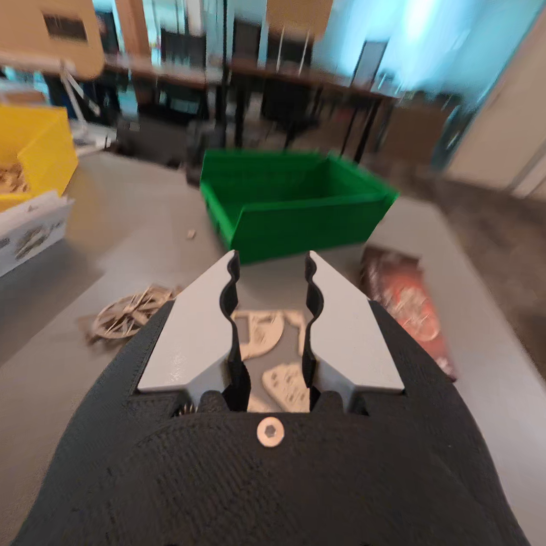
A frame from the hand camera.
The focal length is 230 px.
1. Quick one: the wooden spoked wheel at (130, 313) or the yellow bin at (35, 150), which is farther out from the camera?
yellow bin
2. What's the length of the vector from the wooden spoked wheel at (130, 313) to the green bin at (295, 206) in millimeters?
233
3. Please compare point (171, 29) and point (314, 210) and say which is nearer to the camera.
point (314, 210)
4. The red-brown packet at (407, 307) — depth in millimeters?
310
